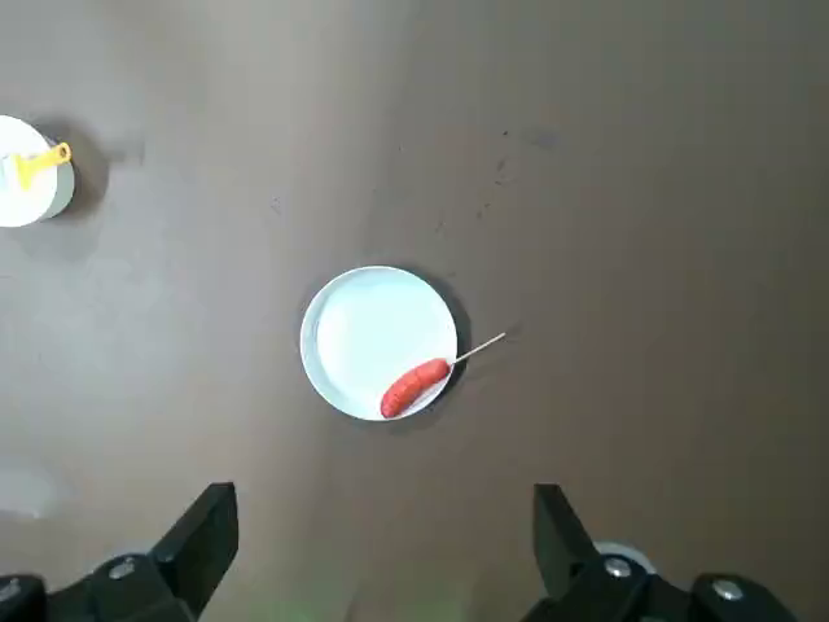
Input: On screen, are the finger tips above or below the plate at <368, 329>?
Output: below
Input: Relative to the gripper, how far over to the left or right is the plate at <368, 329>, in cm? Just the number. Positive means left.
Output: +4.9
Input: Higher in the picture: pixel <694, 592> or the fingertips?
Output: the fingertips
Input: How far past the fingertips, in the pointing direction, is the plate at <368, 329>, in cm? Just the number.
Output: 43.8
